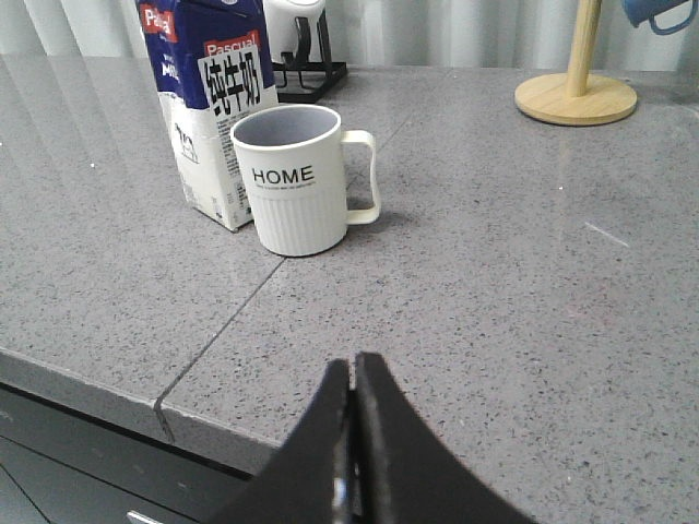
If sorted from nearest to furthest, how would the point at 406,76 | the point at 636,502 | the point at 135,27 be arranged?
the point at 636,502, the point at 406,76, the point at 135,27

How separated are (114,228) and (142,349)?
0.178 meters

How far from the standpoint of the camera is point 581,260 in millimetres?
391

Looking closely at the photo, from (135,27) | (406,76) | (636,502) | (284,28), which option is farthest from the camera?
(135,27)

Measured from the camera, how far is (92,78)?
0.911 meters

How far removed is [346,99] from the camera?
70.9 cm

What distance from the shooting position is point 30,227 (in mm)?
515

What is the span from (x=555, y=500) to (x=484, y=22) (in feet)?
2.194

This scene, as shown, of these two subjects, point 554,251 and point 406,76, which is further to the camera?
point 406,76

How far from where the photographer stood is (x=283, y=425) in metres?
0.300

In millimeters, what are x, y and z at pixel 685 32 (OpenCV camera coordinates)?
(423, -271, 676)

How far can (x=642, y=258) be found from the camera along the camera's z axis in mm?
385

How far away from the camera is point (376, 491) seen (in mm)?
71

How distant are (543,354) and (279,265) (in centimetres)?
20.4

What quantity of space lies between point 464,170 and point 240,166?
22.6 centimetres

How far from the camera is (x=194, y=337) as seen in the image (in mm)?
366

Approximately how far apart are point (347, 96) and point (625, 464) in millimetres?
568

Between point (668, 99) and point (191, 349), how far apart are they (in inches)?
22.49

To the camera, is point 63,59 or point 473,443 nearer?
point 473,443

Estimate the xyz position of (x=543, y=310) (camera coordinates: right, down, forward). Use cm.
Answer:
(12.9, 4.0, 35.3)

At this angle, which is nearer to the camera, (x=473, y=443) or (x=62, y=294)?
(x=473, y=443)

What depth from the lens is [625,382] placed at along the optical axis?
0.301m

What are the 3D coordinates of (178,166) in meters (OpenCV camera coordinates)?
(-0.147, -0.073, 0.474)
